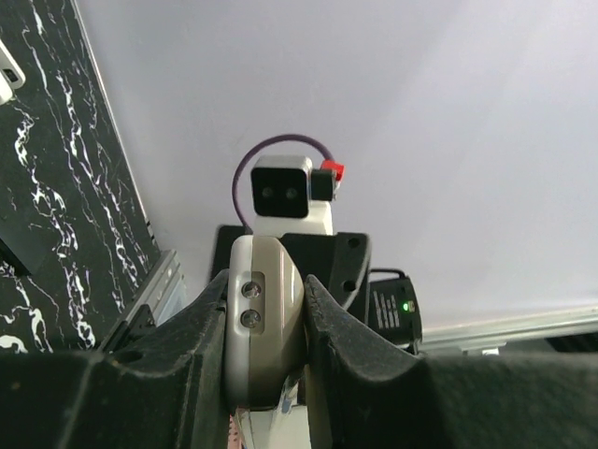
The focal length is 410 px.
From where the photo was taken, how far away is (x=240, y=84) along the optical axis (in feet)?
2.318

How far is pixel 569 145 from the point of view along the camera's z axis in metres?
0.748

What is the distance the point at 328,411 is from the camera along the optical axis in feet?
0.255

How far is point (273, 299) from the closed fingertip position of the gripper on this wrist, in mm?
43

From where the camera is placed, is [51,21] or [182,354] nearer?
[182,354]

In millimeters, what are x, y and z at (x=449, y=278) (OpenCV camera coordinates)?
(318, 114, 873)

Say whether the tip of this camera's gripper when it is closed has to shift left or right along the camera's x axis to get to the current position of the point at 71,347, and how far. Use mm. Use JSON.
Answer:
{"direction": "left", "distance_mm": 260}

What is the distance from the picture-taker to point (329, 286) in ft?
0.787

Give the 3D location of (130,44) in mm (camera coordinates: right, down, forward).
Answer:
(-292, -311, 681)

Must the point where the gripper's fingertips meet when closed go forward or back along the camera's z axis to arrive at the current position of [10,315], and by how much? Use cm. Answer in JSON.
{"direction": "forward", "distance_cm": 22.7}

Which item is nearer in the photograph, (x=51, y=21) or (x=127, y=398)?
(x=127, y=398)

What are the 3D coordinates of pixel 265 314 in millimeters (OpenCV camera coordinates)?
(-9, 23, 105)

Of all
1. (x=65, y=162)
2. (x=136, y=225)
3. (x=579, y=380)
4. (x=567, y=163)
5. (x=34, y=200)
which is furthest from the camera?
(x=567, y=163)

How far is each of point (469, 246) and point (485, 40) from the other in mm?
384

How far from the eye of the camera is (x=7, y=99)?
38.7 cm

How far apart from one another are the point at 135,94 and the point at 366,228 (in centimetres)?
50.7

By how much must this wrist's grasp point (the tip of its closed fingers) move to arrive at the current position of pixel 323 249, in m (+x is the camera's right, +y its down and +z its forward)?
(0.027, -0.003, 0.120)

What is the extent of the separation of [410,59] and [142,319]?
618 mm

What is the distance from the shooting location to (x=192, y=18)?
0.665 meters

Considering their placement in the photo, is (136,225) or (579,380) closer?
(579,380)

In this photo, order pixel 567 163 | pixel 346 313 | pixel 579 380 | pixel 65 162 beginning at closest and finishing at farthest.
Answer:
pixel 579 380, pixel 346 313, pixel 65 162, pixel 567 163

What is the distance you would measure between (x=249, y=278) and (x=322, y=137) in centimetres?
66.1

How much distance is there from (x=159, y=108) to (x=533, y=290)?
84.8cm

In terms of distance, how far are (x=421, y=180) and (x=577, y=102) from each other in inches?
11.13

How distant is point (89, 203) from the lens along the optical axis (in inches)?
21.80

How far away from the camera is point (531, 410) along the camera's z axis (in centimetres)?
3.2

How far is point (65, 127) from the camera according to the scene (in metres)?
0.524
